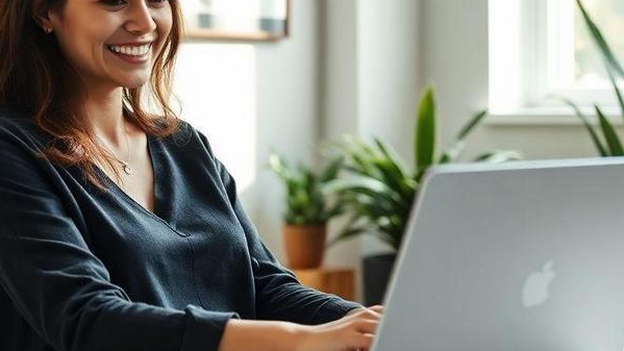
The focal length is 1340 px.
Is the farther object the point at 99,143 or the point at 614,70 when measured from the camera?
the point at 614,70

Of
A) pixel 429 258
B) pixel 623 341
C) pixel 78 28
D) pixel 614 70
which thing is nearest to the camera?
pixel 429 258

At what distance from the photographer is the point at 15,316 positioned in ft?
5.41

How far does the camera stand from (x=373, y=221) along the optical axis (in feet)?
13.5

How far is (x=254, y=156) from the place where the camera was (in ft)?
14.6

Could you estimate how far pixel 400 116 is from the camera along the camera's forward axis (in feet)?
15.4

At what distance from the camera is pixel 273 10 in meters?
4.45

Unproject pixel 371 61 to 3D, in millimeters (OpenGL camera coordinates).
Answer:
(202, 386, -4545)

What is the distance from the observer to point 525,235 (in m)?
1.14

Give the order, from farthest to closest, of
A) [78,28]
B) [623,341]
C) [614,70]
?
1. [614,70]
2. [78,28]
3. [623,341]

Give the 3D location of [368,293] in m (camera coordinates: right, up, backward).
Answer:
(0.18, -0.37, -4.25)

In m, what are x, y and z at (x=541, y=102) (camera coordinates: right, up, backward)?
(0.78, 0.25, -4.56)

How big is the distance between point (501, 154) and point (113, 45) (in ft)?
8.11

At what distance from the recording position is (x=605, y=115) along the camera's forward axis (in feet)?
13.9

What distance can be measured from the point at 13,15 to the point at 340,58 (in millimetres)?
2767

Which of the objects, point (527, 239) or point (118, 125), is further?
point (118, 125)

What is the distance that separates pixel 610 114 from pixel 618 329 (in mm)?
2997

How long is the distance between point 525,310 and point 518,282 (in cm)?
4

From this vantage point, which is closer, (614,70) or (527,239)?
(527,239)

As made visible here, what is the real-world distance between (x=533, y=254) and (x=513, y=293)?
0.04 metres

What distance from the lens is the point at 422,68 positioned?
4730mm

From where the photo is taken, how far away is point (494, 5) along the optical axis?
4.48 m

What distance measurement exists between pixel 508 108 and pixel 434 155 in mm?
325
